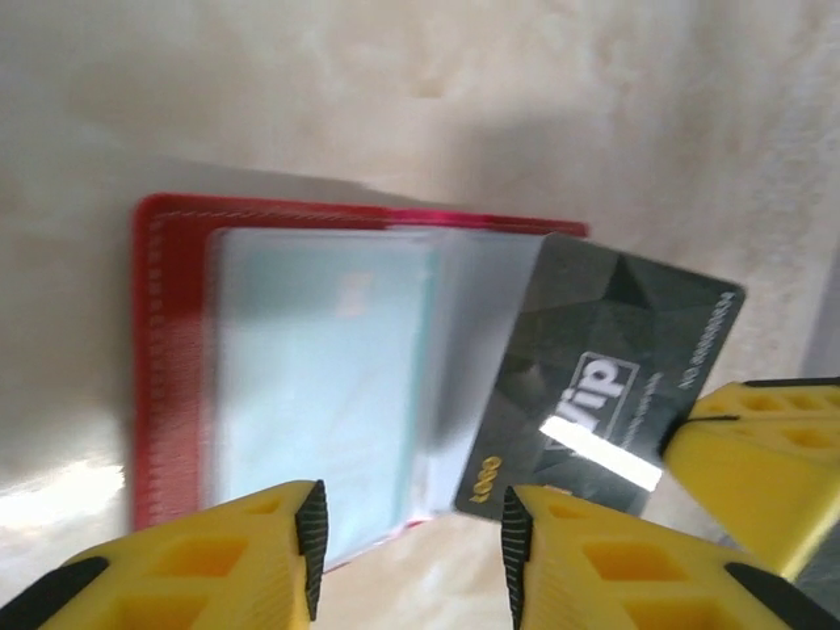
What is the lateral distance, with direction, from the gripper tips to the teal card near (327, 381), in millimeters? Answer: 21 to the left
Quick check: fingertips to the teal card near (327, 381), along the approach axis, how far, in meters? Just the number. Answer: 0.037
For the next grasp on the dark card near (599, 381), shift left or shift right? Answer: right
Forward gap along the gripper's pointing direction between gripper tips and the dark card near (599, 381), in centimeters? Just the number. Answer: 4.9
